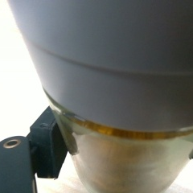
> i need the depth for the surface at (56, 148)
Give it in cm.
8
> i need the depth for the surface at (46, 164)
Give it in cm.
7
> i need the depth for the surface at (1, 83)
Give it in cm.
19
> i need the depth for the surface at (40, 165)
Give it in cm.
8
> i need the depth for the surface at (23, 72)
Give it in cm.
20
